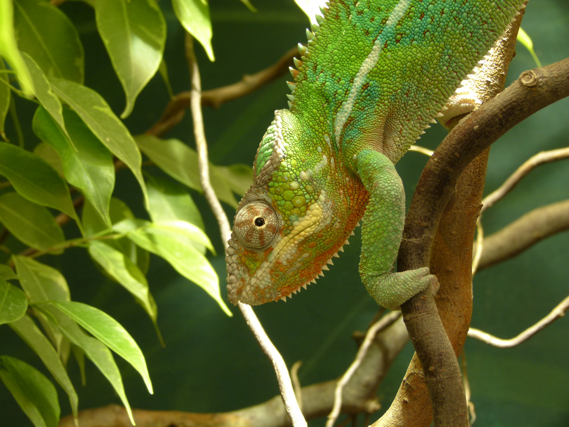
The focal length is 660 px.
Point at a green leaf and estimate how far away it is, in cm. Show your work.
Pixel: (102, 124)
Endpoints: (60, 78), (147, 205)
Apparent size = √((147 - 60)² + (205 - 78)²) = 154 px
Real size ≈ 4.7 cm
Distance = focal length × real size / apparent size = 660 × 4.7 / 154 = 20.1 cm
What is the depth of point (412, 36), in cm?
17.2
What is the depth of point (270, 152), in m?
0.173
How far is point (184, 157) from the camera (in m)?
0.294
